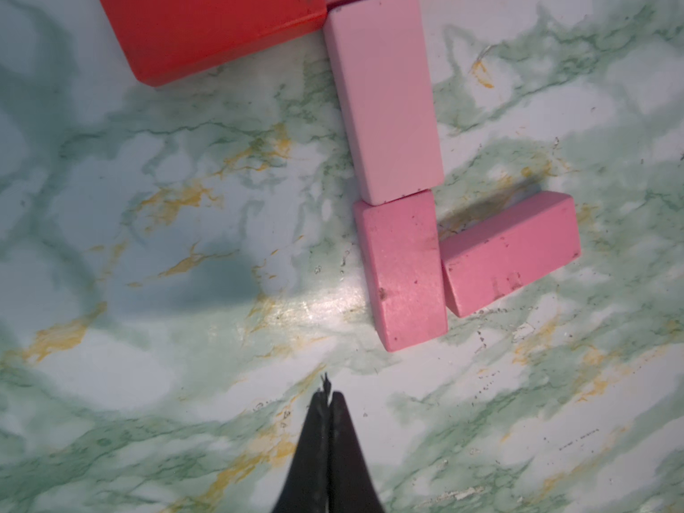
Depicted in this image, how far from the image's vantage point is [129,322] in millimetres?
117

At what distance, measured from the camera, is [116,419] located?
0.422 feet

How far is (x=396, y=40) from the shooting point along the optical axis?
9.7 centimetres

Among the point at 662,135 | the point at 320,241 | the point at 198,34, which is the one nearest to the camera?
the point at 198,34

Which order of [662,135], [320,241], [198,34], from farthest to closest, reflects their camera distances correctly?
[662,135], [320,241], [198,34]

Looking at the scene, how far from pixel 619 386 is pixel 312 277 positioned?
0.201m

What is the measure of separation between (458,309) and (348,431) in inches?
3.07

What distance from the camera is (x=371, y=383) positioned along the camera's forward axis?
154 millimetres

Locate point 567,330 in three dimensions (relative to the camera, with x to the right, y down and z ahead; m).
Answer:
(0.120, 0.037, 0.173)

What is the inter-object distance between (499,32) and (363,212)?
85 mm

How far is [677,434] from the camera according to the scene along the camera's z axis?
0.738ft

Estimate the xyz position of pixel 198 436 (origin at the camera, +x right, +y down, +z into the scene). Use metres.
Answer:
(-0.067, 0.079, 0.141)

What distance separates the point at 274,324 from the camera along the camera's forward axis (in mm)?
132

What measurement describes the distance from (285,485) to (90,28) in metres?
0.133

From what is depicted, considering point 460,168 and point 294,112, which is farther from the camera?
point 460,168

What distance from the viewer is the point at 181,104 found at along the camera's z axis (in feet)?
0.324

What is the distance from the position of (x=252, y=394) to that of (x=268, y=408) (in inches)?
0.42

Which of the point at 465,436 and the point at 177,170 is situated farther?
the point at 465,436

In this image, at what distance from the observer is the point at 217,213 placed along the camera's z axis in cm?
11.3

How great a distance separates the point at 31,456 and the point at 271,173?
0.502 feet

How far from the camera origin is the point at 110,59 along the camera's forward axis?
90 mm

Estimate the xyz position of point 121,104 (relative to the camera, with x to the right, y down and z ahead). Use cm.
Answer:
(-7.5, -4.9, 9.5)
